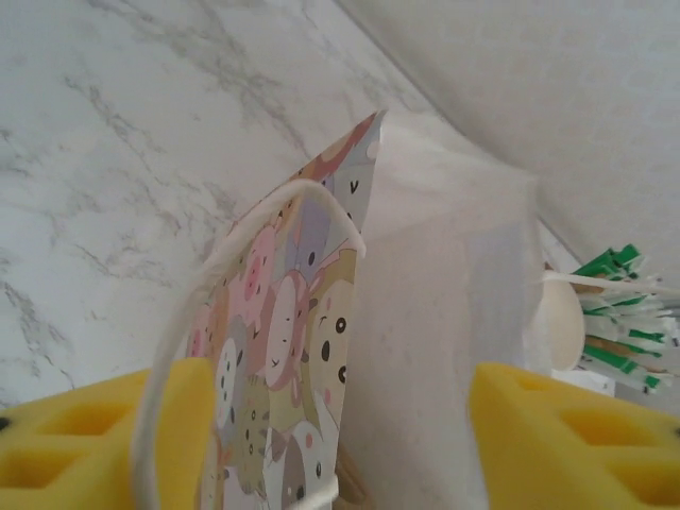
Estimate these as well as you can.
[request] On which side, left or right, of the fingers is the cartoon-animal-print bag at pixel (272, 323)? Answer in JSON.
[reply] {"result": "left"}
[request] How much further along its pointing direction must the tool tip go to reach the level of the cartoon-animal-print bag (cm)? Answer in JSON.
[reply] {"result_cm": 8.7}
